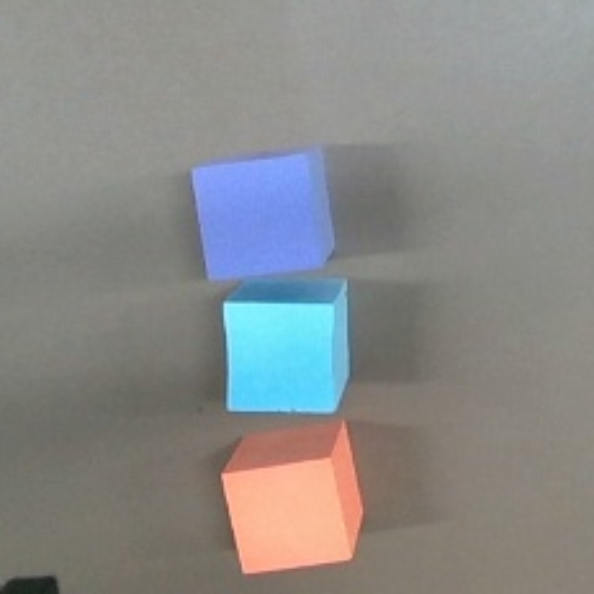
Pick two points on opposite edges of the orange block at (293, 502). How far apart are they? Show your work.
Physical size ≈ 7.4 cm
Edge pixels: (282, 431), (303, 563)
Apparent size = sqrt((303 - 282)^2 + (563 - 431)^2) = 134 px
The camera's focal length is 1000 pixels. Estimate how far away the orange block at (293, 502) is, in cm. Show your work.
Depth = focal length * physical size / apparent size = 1000 * 7.4 / 134 = 55.2 cm
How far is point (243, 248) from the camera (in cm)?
51.2
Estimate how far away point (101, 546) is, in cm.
61.4
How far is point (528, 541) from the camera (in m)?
0.599
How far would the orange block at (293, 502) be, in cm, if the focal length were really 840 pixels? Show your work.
Depth = focal length * physical size / apparent size = 840 * 7.4 / 134 = 46.4 cm
